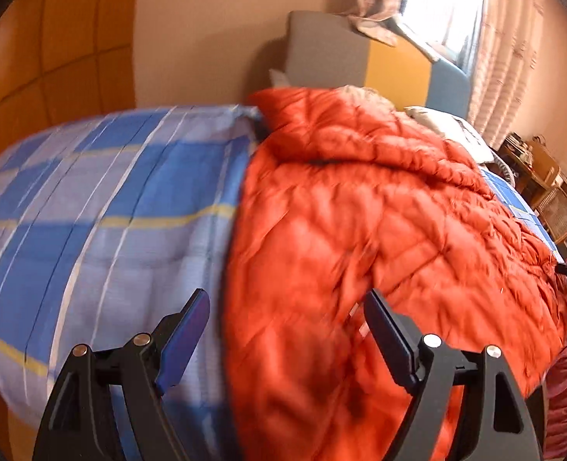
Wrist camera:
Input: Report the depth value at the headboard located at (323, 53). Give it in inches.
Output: About 33.0 in from the camera.
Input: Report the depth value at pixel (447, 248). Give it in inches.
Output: About 7.8 in from the camera.
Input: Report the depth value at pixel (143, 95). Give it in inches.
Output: About 46.5 in from the camera.
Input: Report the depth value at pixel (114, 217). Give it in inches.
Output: About 7.6 in from the camera.
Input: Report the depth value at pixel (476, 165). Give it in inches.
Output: About 14.9 in from the camera.
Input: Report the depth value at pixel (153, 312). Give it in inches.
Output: About 5.5 in from the camera.
